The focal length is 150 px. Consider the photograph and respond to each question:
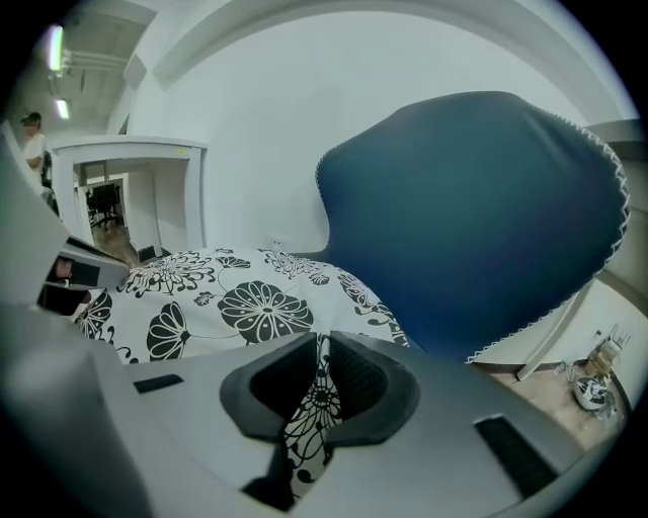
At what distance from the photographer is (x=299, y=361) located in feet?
0.255

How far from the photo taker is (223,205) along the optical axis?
562 millimetres

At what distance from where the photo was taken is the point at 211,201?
57.5 cm

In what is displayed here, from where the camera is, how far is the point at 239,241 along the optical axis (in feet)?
1.938

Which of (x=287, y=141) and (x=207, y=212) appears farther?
(x=207, y=212)

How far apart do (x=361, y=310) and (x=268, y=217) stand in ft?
1.573

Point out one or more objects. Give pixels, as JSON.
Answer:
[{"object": "chair", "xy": [476, 224]}]

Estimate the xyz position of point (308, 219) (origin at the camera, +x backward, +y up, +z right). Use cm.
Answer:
(-47.1, 11.6, -5.2)

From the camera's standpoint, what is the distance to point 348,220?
1.061 feet

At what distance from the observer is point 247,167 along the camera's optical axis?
0.478 metres

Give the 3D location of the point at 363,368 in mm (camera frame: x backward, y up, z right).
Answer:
(-64, -56, 19)

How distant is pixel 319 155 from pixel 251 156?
0.260 meters

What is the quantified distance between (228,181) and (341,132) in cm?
46.4

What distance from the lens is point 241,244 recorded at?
59.1 cm

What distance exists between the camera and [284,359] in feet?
0.219

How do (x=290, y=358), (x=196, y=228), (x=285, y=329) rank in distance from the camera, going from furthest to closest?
(x=196, y=228) → (x=285, y=329) → (x=290, y=358)

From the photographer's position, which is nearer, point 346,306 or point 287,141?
point 346,306

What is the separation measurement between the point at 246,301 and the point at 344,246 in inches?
9.76
